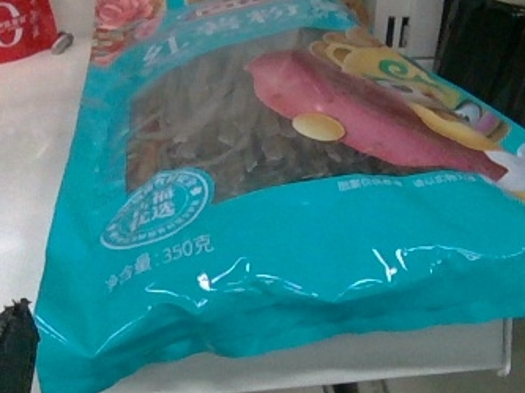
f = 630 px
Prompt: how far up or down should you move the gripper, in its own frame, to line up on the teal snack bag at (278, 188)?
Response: 3.9 cm down

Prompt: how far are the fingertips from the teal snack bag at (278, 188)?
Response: 11.9 cm

